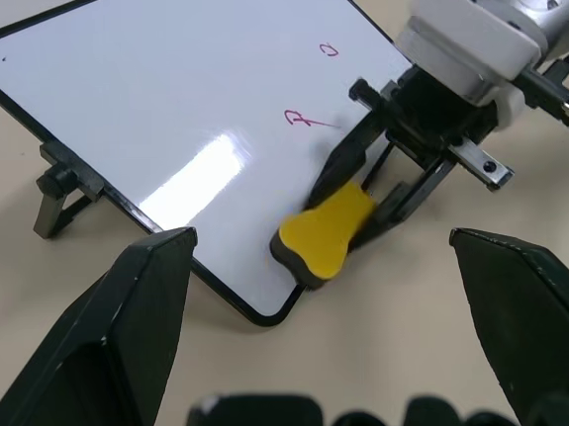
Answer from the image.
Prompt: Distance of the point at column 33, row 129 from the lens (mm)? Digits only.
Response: 177

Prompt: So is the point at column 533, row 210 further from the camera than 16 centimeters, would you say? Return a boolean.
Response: true

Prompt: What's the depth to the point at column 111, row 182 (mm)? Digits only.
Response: 186

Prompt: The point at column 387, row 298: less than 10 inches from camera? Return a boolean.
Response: true

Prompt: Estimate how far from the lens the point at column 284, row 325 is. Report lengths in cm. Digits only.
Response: 20.6

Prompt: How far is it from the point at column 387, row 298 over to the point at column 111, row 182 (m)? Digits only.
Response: 0.154

